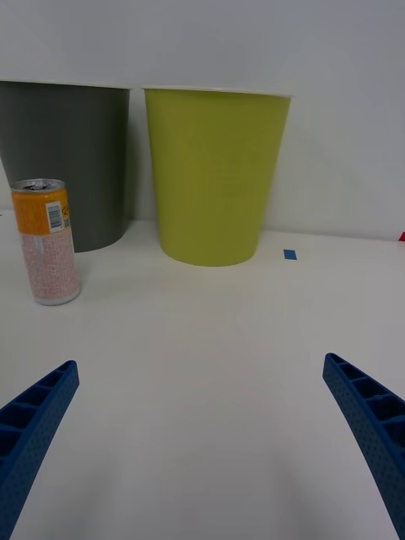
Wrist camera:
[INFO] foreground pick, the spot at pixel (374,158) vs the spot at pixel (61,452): spot at pixel (61,452)
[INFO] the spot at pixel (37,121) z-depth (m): 0.401
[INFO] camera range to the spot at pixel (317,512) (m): 0.202
